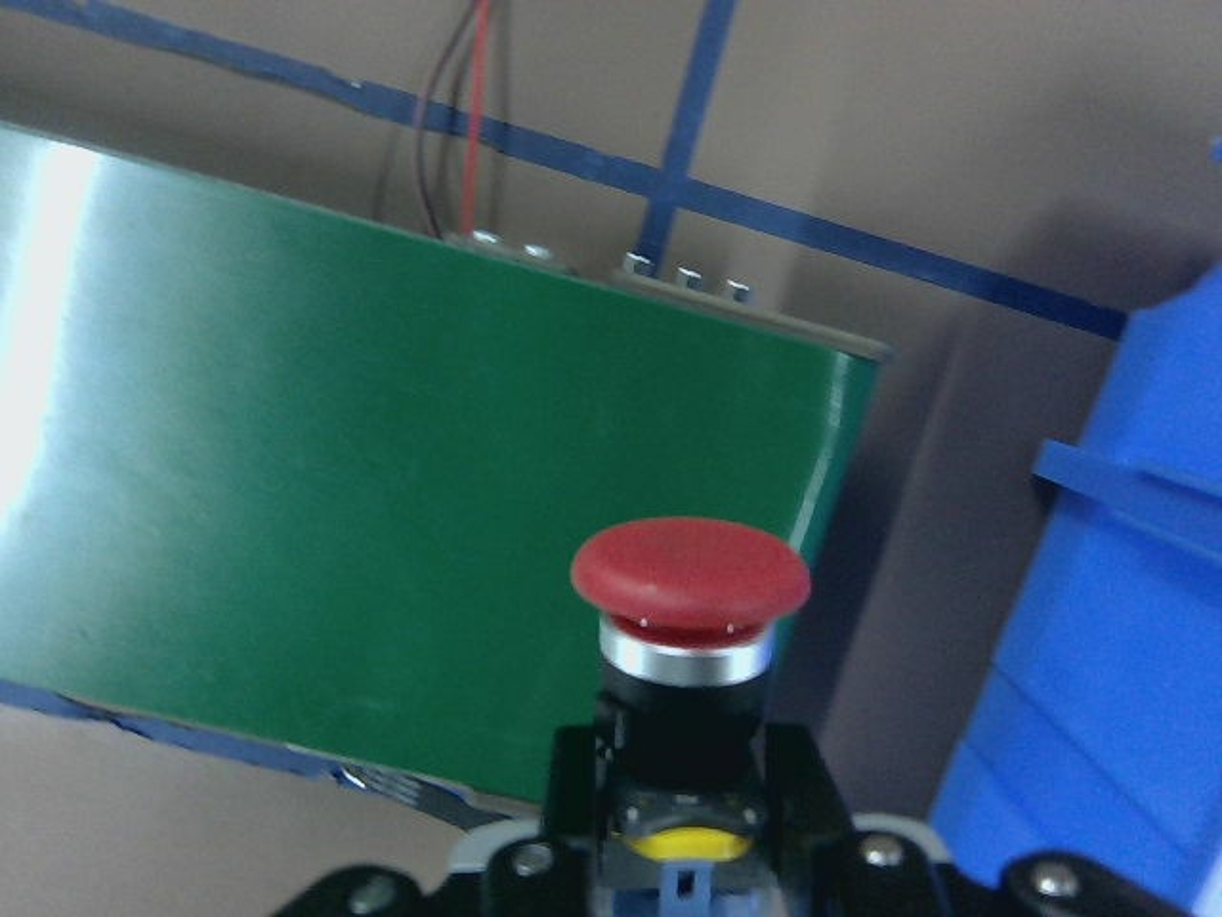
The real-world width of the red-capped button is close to 4 centimeters.
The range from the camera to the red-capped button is 14 centimeters.
